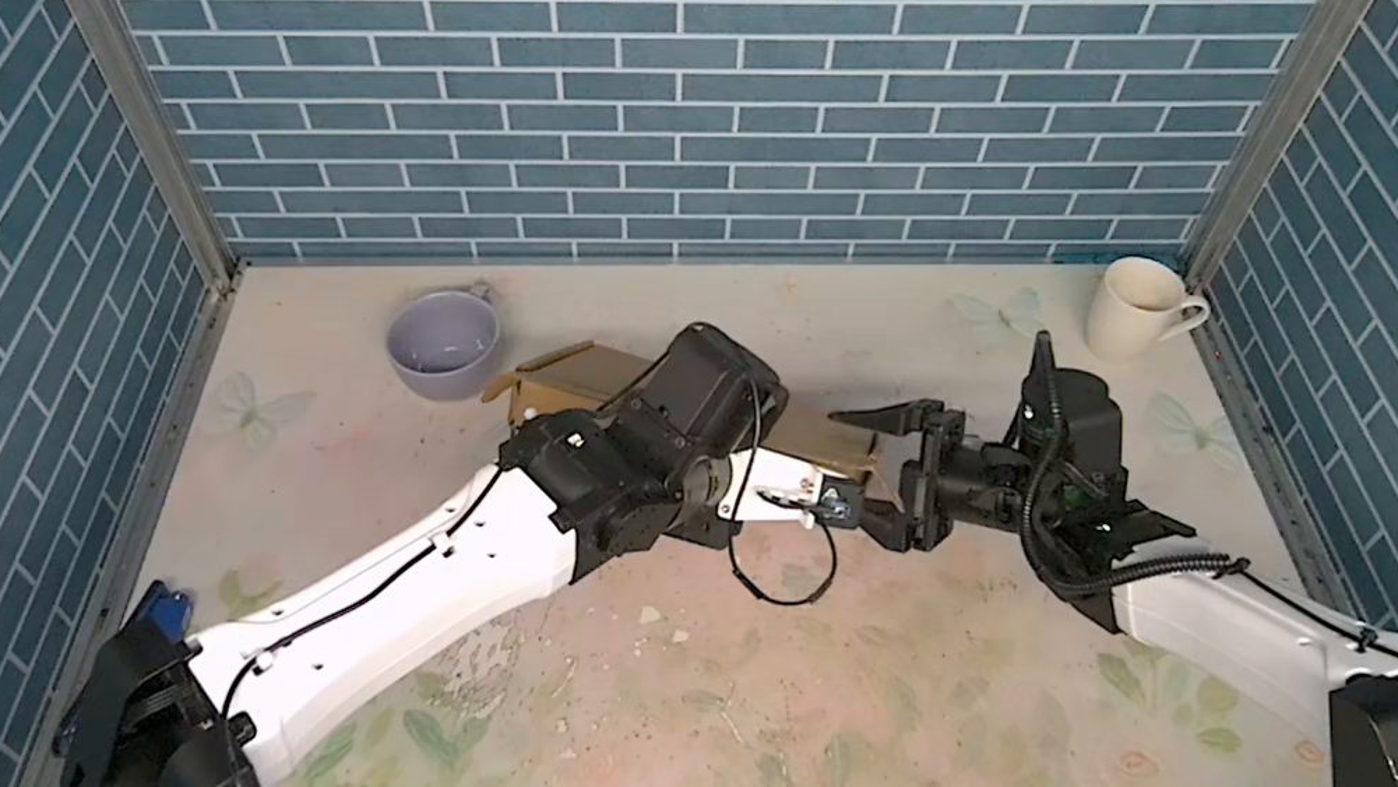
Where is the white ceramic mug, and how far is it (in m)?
(1137, 304), 1.092 m
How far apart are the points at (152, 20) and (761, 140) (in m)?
0.635
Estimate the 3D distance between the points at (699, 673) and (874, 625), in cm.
16.8
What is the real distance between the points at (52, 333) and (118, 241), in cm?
15.6
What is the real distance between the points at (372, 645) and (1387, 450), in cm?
94.4
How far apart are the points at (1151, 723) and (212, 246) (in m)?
1.117
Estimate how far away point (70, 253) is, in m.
0.980
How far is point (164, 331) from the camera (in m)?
1.168
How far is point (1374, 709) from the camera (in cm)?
45.4
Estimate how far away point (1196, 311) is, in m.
1.095
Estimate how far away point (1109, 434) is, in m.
0.687
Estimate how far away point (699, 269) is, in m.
1.259
